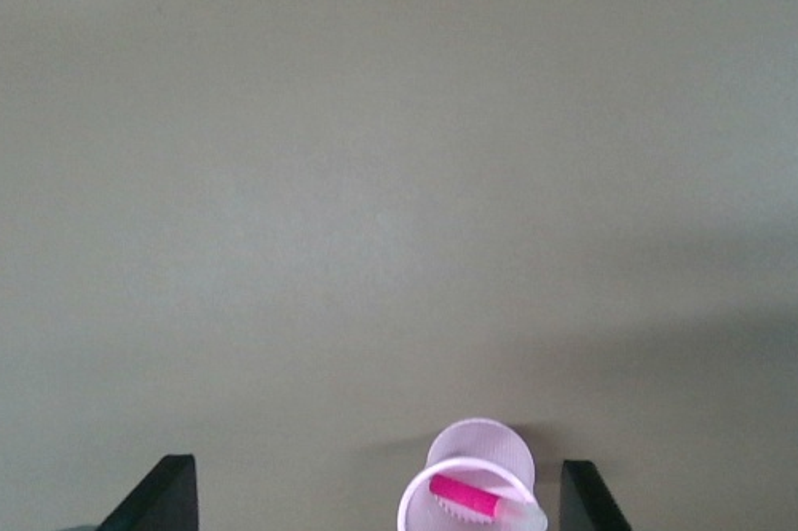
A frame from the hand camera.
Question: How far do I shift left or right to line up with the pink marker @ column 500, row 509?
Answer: Estimate: 6.1 centimeters right.

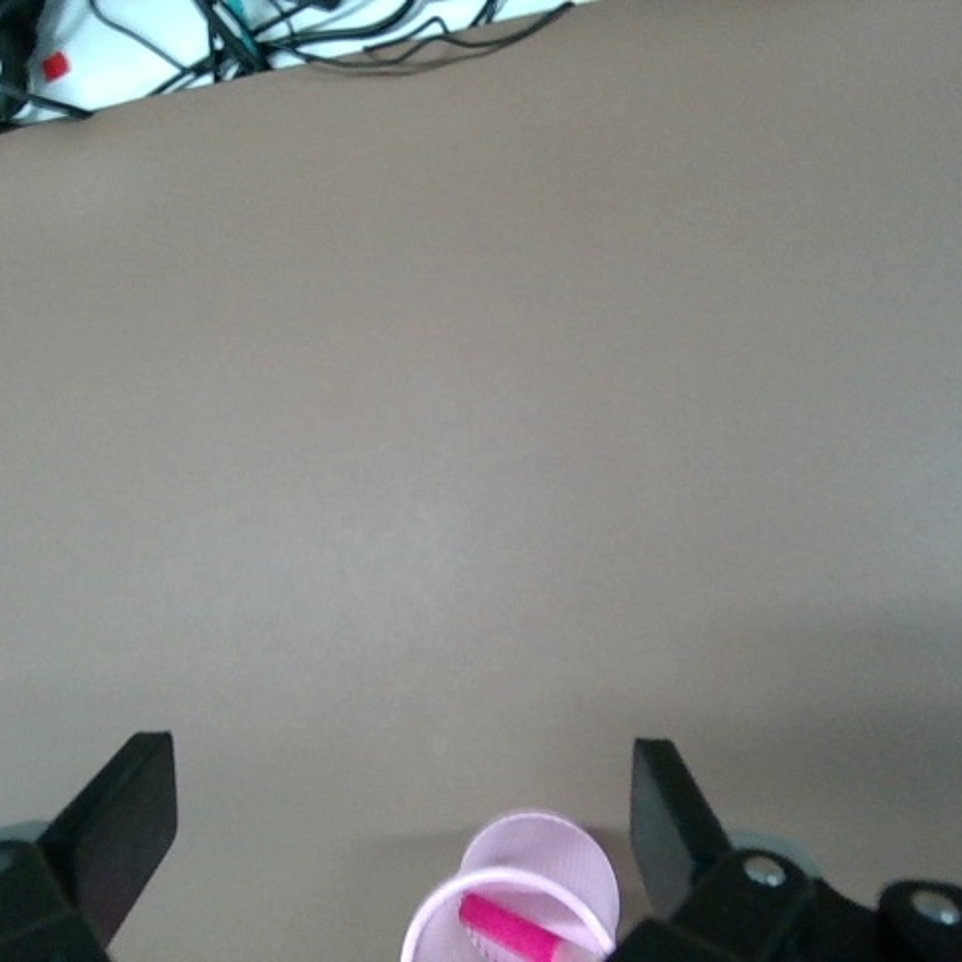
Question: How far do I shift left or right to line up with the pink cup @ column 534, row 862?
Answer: Estimate: 4.5 centimeters right.

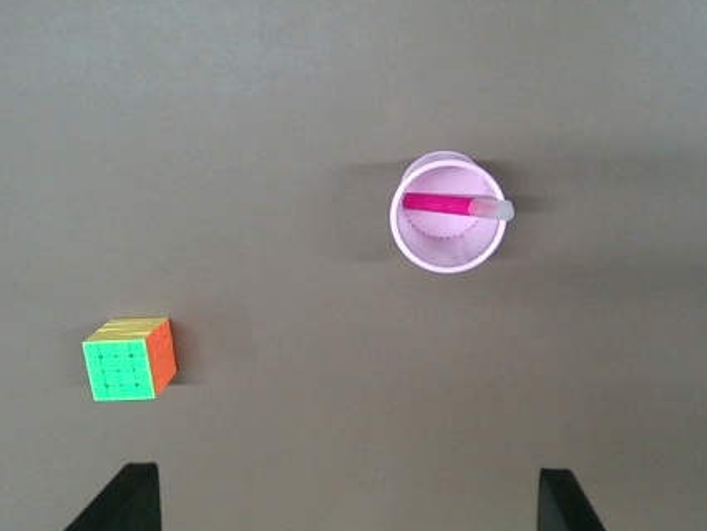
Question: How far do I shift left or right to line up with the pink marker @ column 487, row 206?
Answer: Estimate: 8.4 centimeters right.

